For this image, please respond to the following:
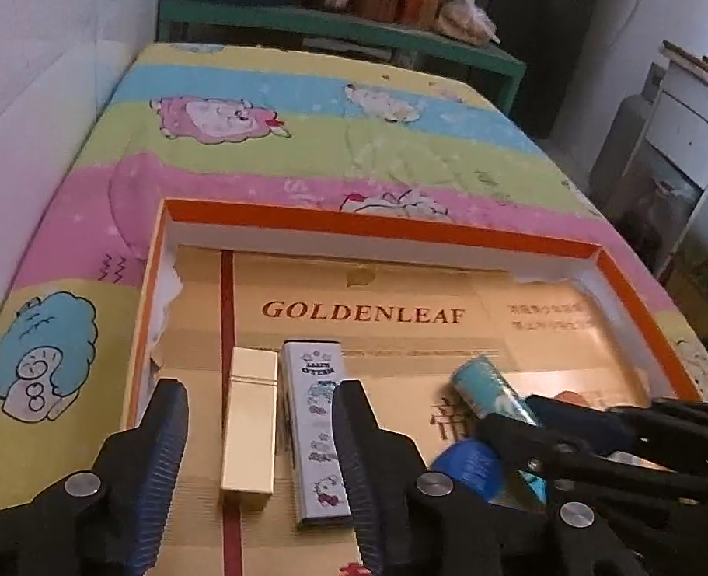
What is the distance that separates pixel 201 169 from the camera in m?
0.324

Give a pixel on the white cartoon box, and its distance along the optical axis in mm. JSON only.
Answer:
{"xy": [312, 433], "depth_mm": 175}

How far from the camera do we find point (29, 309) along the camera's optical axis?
0.193 m

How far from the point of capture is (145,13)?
0.597 meters

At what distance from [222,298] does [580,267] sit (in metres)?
0.252

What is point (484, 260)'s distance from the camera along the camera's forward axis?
0.305m

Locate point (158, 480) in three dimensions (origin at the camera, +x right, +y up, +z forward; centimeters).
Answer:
(-3.7, -3.8, 8.3)

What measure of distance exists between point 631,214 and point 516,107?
34.77 inches

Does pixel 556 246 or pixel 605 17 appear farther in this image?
pixel 605 17

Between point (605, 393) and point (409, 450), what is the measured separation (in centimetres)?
21.0

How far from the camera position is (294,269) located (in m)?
0.263

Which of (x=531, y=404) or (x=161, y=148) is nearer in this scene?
(x=531, y=404)

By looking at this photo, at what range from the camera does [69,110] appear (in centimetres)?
29.4

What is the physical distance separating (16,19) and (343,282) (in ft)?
0.764

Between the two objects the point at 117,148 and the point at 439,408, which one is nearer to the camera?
the point at 439,408

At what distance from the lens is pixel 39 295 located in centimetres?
20.1

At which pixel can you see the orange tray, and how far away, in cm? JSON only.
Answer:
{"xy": [381, 226], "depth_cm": 27.2}

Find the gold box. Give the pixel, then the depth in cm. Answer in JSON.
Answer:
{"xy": [249, 426], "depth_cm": 16.4}

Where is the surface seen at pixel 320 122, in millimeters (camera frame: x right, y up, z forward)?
(-28, 156, 434)

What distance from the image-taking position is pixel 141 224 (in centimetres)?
26.1
